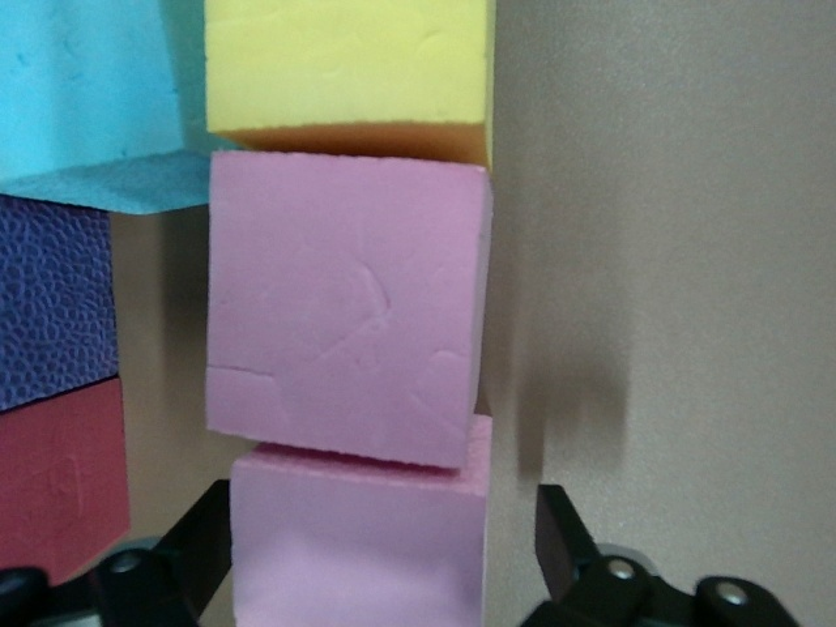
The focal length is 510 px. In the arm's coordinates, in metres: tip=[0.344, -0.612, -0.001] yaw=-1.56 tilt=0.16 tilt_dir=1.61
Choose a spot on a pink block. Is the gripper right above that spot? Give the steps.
Pink block: pixel (361, 541)
Spot straight below the gripper: (390, 510)
Offset right in the image ≈ 0.005 m (measured in the arm's xy plane; from this camera angle, the point appears left of the landing spot)
Offset up in the image ≈ 0.017 m (measured in the arm's xy plane; from this camera angle, the point appears below the landing spot)
Image right, in the arm's axes = (cos(yaw), sin(yaw)) = (cos(-1.56), sin(-1.56)) = (0.011, -1.000)
Image up, in the arm's axes = (-sin(yaw), cos(yaw)) = (1.000, 0.011)
Move = offset right × image right + offset up × image up = 0.005 × (0.011, -1.000) + 0.017 × (1.000, 0.011) = (0.017, -0.005) m
Target = tip + move = (0.344, -0.612) + (0.017, -0.005) = (0.361, -0.617) m
Length of the move = √(0.017² + (-0.005)²) = 0.018 m
Lined up (within 0.02 m)? 0.018 < 0.02, so yes
